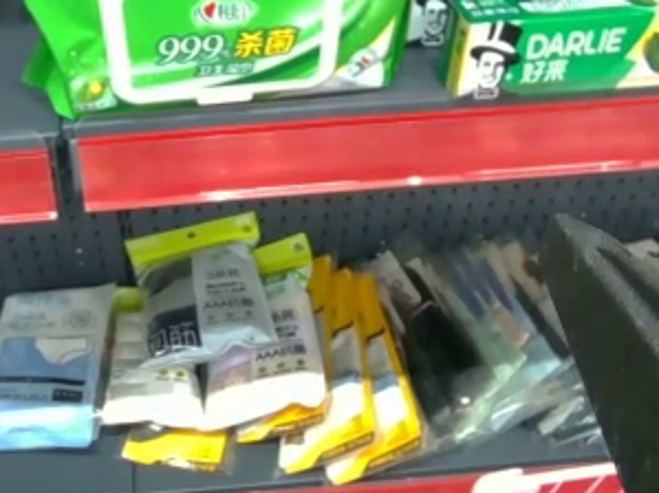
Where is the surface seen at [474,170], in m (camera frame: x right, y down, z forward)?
(0.075, -0.040, 0.405)

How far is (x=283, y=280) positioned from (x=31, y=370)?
0.885 ft

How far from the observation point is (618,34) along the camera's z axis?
398mm

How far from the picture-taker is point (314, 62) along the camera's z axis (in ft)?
1.200

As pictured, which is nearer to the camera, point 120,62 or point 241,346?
point 120,62

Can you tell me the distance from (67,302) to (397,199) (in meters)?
0.375

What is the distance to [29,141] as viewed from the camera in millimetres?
358

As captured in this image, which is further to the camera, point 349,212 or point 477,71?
point 349,212

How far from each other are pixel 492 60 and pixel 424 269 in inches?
16.86

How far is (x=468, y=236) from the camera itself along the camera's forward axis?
2.790 feet

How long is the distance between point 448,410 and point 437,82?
371 mm

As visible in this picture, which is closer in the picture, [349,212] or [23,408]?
[23,408]

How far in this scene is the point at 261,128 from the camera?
1.236 feet

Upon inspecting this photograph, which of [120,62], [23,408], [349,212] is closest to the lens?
[120,62]

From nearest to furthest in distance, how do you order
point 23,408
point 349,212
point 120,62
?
point 120,62 < point 23,408 < point 349,212

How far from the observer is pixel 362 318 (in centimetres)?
75.2

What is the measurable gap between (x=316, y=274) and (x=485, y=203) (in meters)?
0.212

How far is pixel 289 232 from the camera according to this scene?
2.641 feet

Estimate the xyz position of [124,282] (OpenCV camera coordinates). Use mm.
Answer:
(-234, 41, 797)

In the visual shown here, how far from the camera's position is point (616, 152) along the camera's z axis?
421 mm

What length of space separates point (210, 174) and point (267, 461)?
1.242ft

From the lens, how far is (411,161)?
0.395m

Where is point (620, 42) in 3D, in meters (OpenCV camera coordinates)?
(0.146, -0.104, 0.402)
